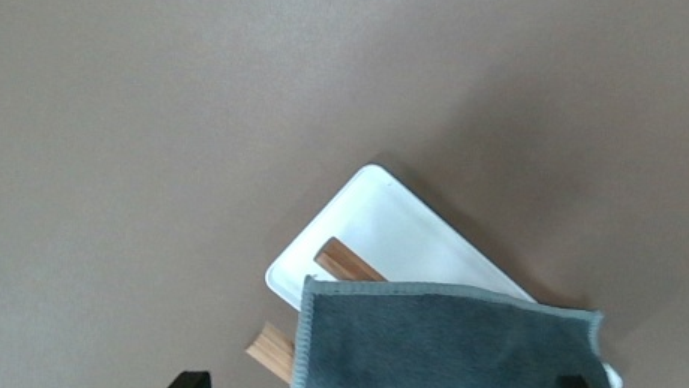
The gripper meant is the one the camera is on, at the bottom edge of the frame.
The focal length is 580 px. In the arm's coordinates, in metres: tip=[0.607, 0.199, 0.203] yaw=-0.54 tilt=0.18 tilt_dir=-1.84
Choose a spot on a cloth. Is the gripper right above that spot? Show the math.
Cloth: at (426, 378)
Where the gripper would land: (389, 179)
Gap right in the picture ≈ 0.014 m
Gap up in the picture ≈ -0.057 m
Picture right, in the arm's axes = (cos(yaw), sin(yaw)) = (cos(-0.54), sin(-0.54)) = (0.858, -0.514)
Picture up, in the arm's axes = (-sin(yaw), cos(yaw)) = (0.514, 0.858)
Move = gap right · picture right + gap up · picture up = 0.014 · (0.858, -0.514) + (-0.057) · (0.514, 0.858) = (-0.017, -0.056) m
Target = tip + move = (0.607, 0.199) + (-0.017, -0.056) = (0.590, 0.143) m
Length of the move = √((-0.017)² + (-0.056)²) = 0.059 m
Lined up (within 0.02 m)? 0.059 ≥ 0.02, so no
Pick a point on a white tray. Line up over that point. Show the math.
White tray: at (376, 216)
Where the gripper would land: (389, 179)
Gap right in the picture ≈ -0.009 m
Gap up in the picture ≈ -0.024 m
Picture right, in the arm's axes = (cos(yaw), sin(yaw)) = (cos(-0.54), sin(-0.54)) = (0.858, -0.514)
Picture up, in the arm's axes = (-sin(yaw), cos(yaw)) = (0.514, 0.858)
Move = gap right · picture right + gap up · picture up = -0.009 · (0.858, -0.514) + (-0.024) · (0.514, 0.858) = (-0.020, -0.016) m
Target = tip + move = (0.607, 0.199) + (-0.020, -0.016) = (0.587, 0.183) m
Length of the move = √((-0.020)² + (-0.016)²) = 0.026 m
Lined up before moving (within 0.02 m)? 0.026 ≥ 0.02, so no
